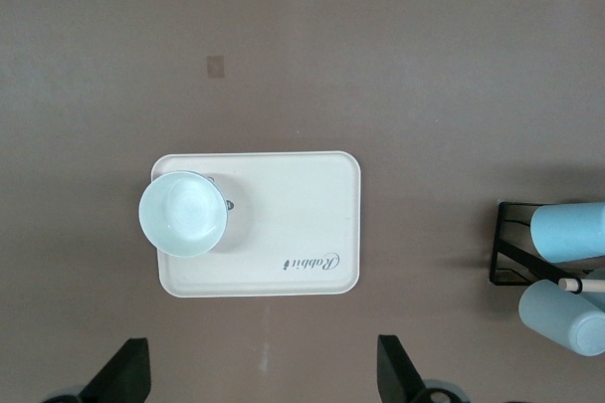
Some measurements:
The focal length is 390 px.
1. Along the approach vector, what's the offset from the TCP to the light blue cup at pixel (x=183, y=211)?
0.402 meters from the fingertips.
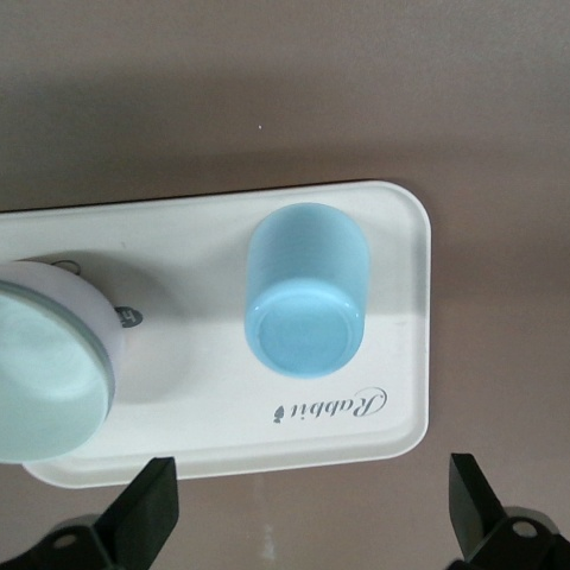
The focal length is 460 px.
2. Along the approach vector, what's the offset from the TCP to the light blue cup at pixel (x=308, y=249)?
0.061 meters from the fingertips.
